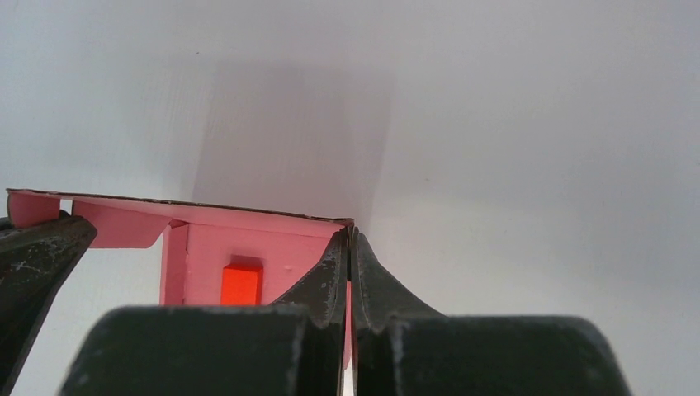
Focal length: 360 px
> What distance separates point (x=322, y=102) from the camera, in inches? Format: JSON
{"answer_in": 10.1}
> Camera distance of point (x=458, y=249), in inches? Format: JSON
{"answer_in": 9.7}
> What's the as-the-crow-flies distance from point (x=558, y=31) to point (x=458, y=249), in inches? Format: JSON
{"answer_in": 6.7}
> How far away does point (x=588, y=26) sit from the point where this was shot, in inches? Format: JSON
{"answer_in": 9.8}
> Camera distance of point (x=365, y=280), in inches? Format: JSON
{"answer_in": 3.6}
